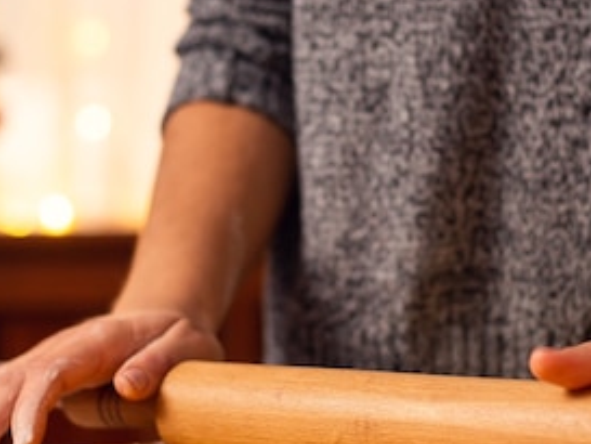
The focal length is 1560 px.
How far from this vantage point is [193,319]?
1.09 m

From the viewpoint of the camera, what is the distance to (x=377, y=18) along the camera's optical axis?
45.6 inches

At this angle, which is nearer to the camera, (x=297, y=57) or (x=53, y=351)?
(x=53, y=351)

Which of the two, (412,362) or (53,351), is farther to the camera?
(412,362)

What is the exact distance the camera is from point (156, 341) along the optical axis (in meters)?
1.00

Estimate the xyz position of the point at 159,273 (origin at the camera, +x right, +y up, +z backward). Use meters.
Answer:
(-0.10, -0.04, -1.12)

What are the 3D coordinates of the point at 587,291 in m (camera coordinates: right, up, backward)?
(0.21, -0.05, -1.09)

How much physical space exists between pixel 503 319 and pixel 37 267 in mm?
1559

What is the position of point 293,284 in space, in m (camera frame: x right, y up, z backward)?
(0.00, -0.05, -1.27)

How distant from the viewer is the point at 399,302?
1151 millimetres

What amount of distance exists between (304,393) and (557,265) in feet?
1.03

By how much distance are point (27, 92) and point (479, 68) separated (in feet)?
7.42

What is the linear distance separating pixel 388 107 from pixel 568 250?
17cm

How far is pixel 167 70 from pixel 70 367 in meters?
2.44

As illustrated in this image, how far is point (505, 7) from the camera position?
1.12 m

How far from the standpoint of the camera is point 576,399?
0.78 meters

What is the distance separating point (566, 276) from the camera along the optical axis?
1.10 meters

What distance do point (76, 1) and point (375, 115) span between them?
87.8 inches

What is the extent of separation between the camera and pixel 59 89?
3.28 metres

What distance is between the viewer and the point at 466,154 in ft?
3.70
